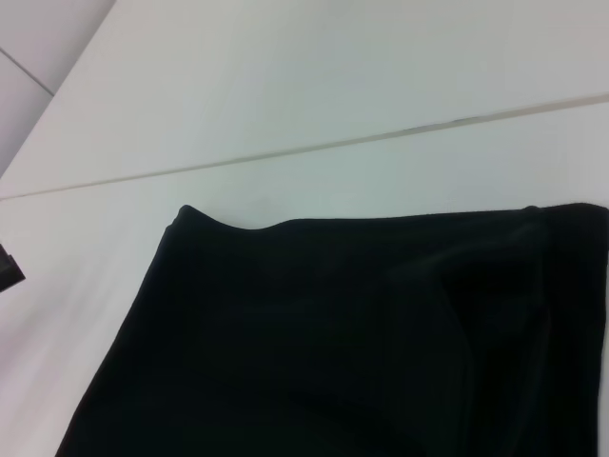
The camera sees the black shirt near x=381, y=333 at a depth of 29.1 cm.
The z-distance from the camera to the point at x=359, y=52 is 44.9 cm.
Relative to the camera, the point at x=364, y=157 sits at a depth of 37.8 cm.
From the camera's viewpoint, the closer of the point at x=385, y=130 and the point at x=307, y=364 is the point at x=307, y=364.
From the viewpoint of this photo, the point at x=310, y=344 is 31.2 cm away.
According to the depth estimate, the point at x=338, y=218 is 35.9 cm from the camera.
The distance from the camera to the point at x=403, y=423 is 26.1 cm.
